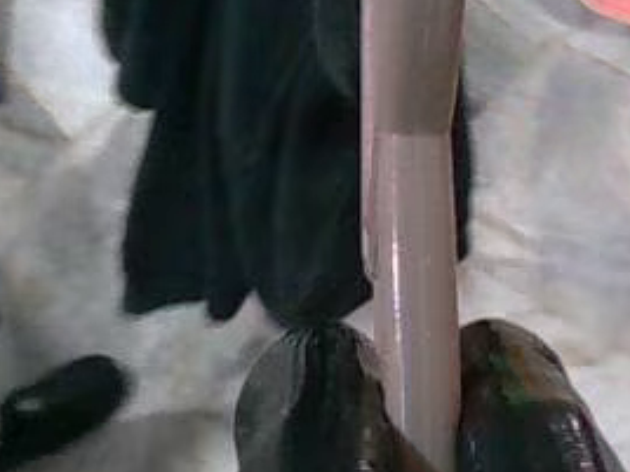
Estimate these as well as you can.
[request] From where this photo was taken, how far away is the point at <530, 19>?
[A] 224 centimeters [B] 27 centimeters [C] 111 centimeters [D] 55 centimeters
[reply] C
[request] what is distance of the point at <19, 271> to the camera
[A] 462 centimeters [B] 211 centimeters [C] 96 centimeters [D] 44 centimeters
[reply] C
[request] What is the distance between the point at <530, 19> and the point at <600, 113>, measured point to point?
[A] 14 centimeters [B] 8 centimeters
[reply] A
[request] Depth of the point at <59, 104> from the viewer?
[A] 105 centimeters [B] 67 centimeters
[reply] A
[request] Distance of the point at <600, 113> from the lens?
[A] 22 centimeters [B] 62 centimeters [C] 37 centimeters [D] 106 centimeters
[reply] D
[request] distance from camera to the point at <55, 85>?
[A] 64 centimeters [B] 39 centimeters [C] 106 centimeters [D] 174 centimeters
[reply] C
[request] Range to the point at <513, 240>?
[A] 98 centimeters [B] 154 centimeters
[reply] A
